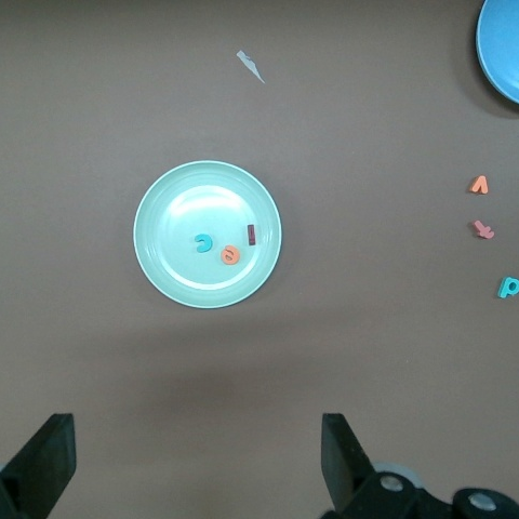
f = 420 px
Suppose you drive the end effector forward by 30 centimeters. Would you still come up short of the green plate seen at (191, 207)? Yes or no?
Yes.
Does the green plate seen at (191, 207) appear on the right-hand side relative to the gripper? Yes or no?
No.
How much up or down, in end-effector terms, separates the jaws' aim from the green plate seen at (191, 207) in centimetres?
Up 10.4 centimeters.
